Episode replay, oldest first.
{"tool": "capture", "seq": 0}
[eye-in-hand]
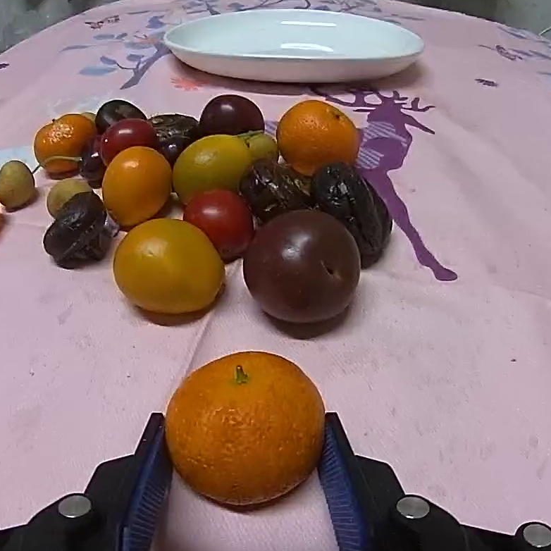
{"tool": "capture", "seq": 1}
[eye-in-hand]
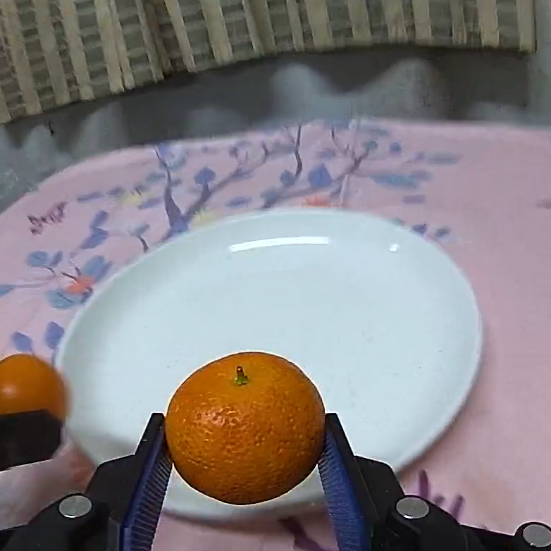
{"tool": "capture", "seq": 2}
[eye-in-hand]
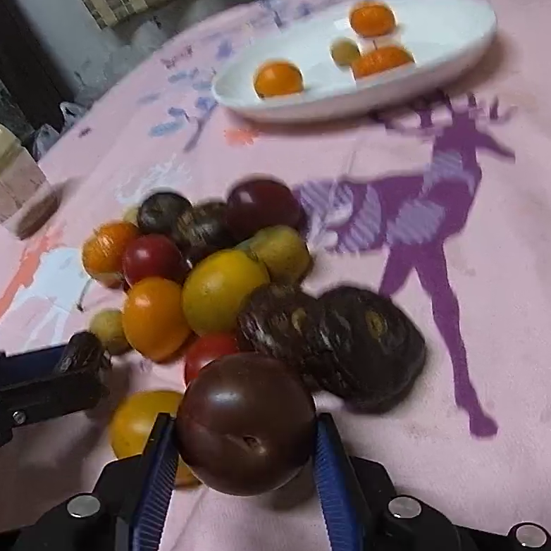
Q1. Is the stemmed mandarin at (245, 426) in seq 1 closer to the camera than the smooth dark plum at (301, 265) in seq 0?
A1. yes

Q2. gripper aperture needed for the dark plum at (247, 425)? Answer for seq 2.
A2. 3.8 cm

